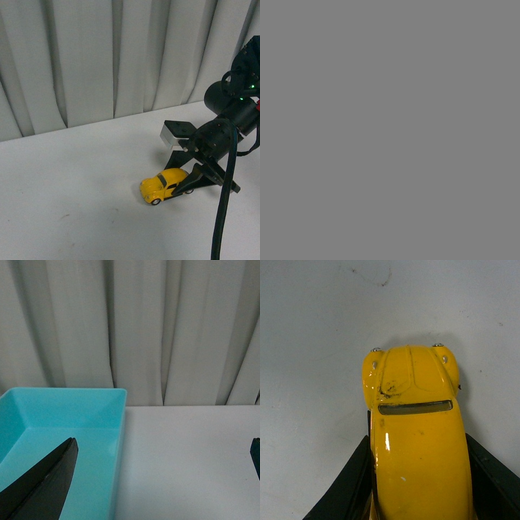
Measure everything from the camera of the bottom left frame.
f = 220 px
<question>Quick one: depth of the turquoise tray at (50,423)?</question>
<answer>~48.8 cm</answer>
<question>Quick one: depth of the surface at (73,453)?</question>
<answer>~9.8 cm</answer>
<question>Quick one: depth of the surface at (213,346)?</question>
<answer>~46.0 cm</answer>
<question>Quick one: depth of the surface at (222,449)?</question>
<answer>~43.2 cm</answer>
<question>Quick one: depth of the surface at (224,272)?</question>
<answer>~38.2 cm</answer>
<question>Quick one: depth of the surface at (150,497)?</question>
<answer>~35.1 cm</answer>
